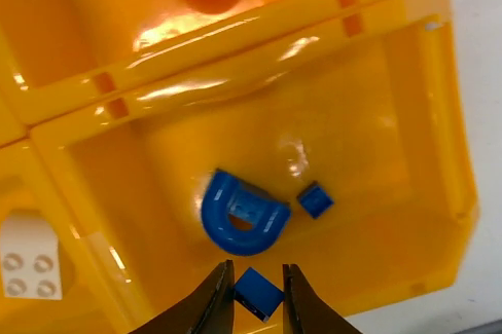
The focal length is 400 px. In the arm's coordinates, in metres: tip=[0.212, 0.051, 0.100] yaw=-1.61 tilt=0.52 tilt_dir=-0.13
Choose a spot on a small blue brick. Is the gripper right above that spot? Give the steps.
Small blue brick: pixel (257, 293)
Going straight down, the gripper lands at: (259, 271)
Error right in the image ~ -0.001 m
Error up in the image ~ -0.003 m
Image right, in the arm's axes = (cos(yaw), sin(yaw)) = (cos(-1.61), sin(-1.61)) = (-0.039, -0.999)
Image up, in the arm's axes = (-sin(yaw), cos(yaw)) = (0.999, -0.039)
Move = error right * image right + error up * image up = -0.001 * (-0.039, -0.999) + (-0.003) * (0.999, -0.039) = (-0.003, 0.001) m
Goal = tip + move = (0.212, 0.051) + (-0.003, 0.001) = (0.209, 0.052) m
Length of the move = sqrt((-0.003)**2 + 0.001**2) = 0.003 m
Lined up (within 0.02 m)? 0.003 < 0.02, so yes
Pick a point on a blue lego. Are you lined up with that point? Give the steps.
Blue lego: pixel (229, 197)
Going straight down, the gripper lands at: (259, 271)
Error right in the image ~ -0.016 m
Error up in the image ~ 0.003 m
Image right, in the arm's axes = (cos(yaw), sin(yaw)) = (cos(-1.61), sin(-1.61)) = (-0.039, -0.999)
Image up, in the arm's axes = (-sin(yaw), cos(yaw)) = (0.999, -0.039)
Move = error right * image right + error up * image up = -0.016 * (-0.039, -0.999) + 0.003 * (0.999, -0.039) = (0.004, 0.016) m
Goal = tip + move = (0.212, 0.051) + (0.004, 0.016) = (0.216, 0.067) m
Length of the move = sqrt(0.004**2 + 0.016**2) = 0.016 m
Lined up (within 0.02 m)? 0.016 < 0.02, so yes
